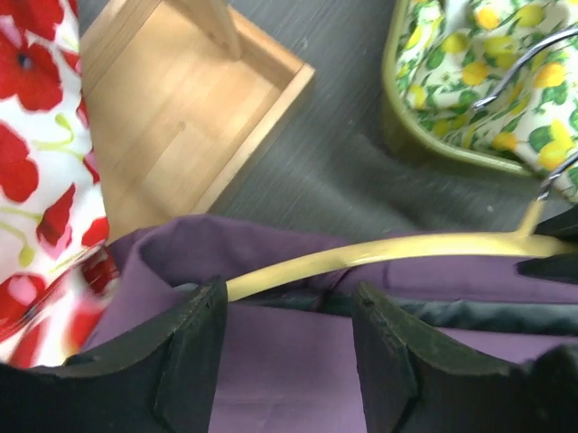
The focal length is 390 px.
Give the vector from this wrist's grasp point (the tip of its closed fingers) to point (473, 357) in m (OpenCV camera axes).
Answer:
(0.034, 0.007, -0.079)

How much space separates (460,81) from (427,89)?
0.030 meters

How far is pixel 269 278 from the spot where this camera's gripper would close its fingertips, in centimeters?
0.9

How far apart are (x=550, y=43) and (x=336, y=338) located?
0.896ft

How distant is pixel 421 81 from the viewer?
1.262 ft

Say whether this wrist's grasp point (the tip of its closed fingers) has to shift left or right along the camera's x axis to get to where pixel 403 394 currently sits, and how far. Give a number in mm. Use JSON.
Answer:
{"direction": "right", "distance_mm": 22}

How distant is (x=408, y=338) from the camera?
0.082 metres

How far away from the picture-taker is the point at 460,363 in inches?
2.56

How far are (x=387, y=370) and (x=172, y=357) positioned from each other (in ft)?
0.152

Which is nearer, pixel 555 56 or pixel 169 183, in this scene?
pixel 555 56

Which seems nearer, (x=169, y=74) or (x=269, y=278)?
(x=269, y=278)

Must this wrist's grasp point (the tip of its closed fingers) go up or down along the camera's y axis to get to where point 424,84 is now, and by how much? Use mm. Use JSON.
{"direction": "up", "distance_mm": 149}

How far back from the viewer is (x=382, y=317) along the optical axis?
97mm

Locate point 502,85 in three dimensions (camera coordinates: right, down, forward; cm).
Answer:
(18.9, -11.6, 33.9)

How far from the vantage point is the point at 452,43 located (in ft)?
1.199

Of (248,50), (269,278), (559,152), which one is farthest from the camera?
(248,50)

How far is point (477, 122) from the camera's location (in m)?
0.353

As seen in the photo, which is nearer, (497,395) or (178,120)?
(497,395)

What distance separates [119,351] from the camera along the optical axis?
0.075m

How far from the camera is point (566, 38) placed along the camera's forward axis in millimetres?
274

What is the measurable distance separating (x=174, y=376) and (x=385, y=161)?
0.422 meters

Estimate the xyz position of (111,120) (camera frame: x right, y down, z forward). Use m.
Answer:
(-0.219, -0.119, 0.483)

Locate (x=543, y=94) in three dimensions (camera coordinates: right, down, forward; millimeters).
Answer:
(182, -88, 274)

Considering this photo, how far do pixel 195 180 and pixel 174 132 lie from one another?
6.6 cm

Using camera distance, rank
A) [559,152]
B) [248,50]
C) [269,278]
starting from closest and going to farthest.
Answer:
[269,278] < [559,152] < [248,50]

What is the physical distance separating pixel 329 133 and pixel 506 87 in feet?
0.635

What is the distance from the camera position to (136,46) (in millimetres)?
484
